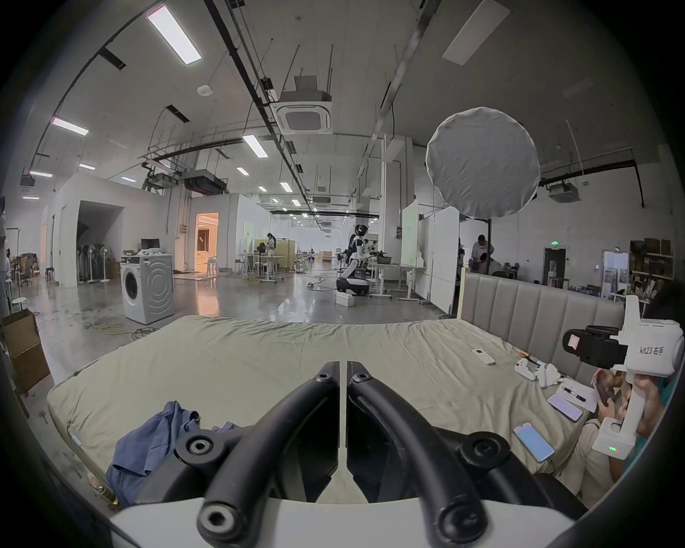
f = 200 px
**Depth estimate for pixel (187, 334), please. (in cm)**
Pixel (187, 334) sits about 83.7 centimetres away.

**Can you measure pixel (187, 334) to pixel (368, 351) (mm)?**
Straight line: 936 millimetres.

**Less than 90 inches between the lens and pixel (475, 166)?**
yes

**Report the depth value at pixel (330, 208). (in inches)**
About 306.1 inches from the camera.

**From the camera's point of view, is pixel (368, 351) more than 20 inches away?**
yes

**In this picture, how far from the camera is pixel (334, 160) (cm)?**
That's 728.5 centimetres.

